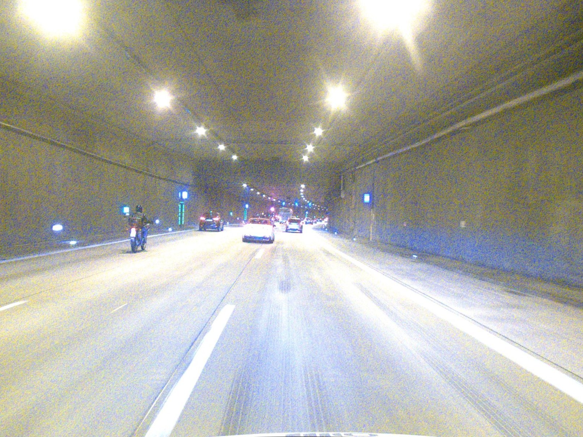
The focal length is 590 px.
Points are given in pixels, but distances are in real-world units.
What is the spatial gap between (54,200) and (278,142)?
66.2 ft

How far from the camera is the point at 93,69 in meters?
18.6

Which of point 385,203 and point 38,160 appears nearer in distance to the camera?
point 38,160

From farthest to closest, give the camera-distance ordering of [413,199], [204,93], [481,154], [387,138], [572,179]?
[387,138] → [413,199] → [204,93] → [481,154] → [572,179]

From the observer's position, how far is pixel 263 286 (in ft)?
42.1

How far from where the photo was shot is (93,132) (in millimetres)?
29799

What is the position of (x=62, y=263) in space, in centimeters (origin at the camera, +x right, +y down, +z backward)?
(-682, 127, -1768)

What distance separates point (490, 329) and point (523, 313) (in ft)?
6.37

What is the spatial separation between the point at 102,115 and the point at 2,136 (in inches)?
347

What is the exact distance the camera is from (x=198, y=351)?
666 centimetres

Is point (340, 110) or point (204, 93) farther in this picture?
point (340, 110)

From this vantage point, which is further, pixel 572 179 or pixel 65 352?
pixel 572 179

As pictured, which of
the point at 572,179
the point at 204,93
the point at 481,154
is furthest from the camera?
the point at 204,93

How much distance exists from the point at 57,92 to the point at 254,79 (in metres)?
8.25

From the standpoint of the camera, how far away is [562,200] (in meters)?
13.7

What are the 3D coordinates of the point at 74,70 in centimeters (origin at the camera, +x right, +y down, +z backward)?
(-689, -449, -1879)

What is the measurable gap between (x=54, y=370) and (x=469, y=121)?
54.1ft

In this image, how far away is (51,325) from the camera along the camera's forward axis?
8087 mm

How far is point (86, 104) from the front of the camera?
84.0ft

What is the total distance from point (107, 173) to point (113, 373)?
92.2 feet

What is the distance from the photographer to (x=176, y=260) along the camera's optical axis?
771 inches

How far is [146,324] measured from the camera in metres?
8.30

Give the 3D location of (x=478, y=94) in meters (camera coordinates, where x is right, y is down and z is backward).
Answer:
(5.86, -3.71, -18.31)
